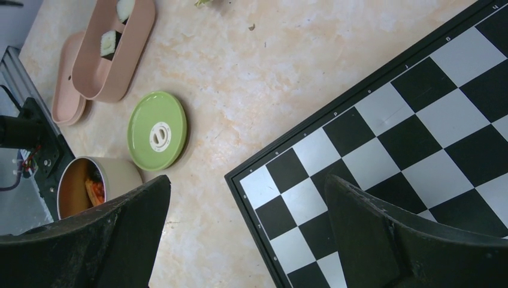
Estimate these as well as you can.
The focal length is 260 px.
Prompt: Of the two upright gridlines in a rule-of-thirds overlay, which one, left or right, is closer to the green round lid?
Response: Left

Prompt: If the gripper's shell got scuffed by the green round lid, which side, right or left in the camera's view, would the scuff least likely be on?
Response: Right

